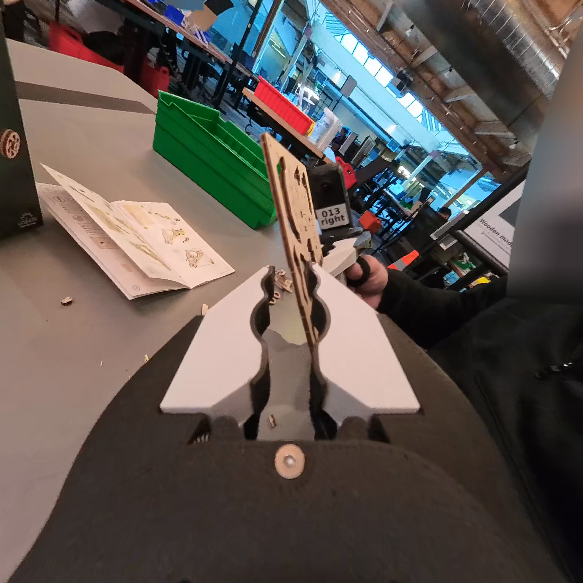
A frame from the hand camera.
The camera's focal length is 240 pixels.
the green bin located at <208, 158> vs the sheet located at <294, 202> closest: sheet
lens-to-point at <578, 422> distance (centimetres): 18.1
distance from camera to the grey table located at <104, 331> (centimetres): 21.9
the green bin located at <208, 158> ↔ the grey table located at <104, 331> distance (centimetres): 38.5
